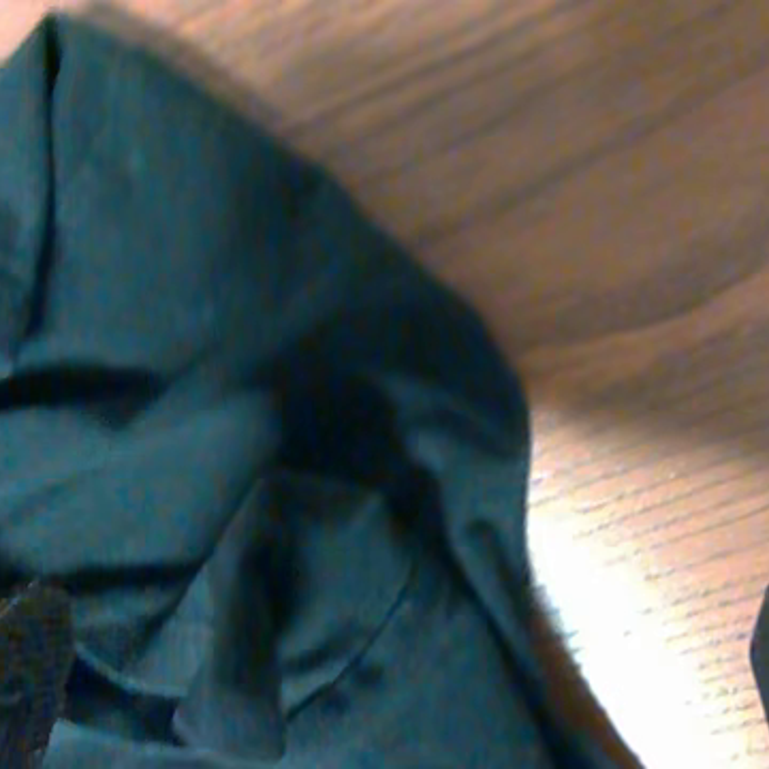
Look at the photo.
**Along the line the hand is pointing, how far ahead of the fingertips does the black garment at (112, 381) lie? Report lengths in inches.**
Approximately 3.2 in

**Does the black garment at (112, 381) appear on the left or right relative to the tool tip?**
Left

